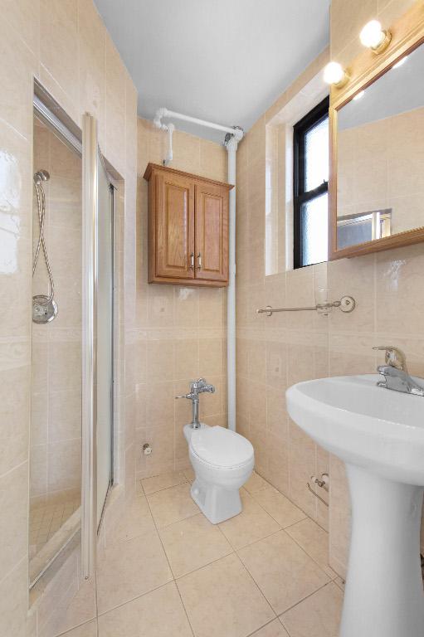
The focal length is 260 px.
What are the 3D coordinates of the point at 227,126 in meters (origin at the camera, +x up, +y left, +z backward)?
(1.38, -0.11, -1.90)

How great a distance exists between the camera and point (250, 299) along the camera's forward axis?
6.35ft

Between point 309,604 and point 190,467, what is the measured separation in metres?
1.08

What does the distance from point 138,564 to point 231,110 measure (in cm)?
256

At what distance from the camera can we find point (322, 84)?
1.48 metres

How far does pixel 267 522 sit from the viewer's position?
4.58 feet

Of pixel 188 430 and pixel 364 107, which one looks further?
pixel 188 430

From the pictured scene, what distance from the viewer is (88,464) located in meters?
0.71

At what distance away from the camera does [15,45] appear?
2.55ft

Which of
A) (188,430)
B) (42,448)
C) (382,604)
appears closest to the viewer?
(382,604)

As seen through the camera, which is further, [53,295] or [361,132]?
[53,295]

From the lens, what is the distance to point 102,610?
96 cm

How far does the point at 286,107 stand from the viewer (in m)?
1.62

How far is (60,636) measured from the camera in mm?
883

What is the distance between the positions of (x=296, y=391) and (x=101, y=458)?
939mm

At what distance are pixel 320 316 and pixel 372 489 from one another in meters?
0.81

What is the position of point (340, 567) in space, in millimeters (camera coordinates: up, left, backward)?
(-1033, -533, -1095)

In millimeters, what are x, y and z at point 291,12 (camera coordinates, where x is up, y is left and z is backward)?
(1398, -363, -1205)

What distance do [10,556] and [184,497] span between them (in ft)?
3.44

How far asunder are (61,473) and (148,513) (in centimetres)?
52

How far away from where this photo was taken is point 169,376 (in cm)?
189

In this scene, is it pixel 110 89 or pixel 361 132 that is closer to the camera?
pixel 361 132

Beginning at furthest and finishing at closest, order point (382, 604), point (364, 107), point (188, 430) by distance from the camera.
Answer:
point (188, 430)
point (364, 107)
point (382, 604)
